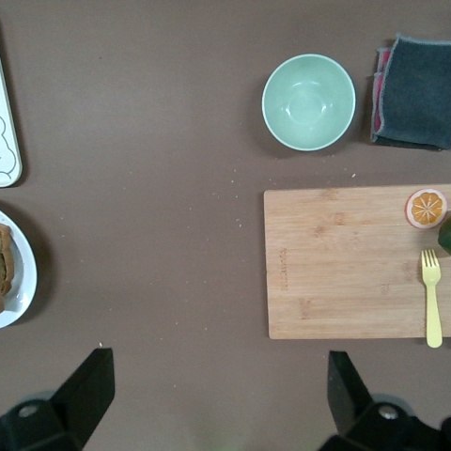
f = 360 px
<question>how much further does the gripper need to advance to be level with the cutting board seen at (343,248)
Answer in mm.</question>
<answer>379 mm</answer>
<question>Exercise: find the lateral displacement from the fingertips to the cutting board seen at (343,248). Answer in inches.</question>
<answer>6.1 in to the right</answer>
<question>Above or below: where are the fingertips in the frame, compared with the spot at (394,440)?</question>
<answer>above</answer>
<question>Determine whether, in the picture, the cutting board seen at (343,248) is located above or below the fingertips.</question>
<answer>above</answer>
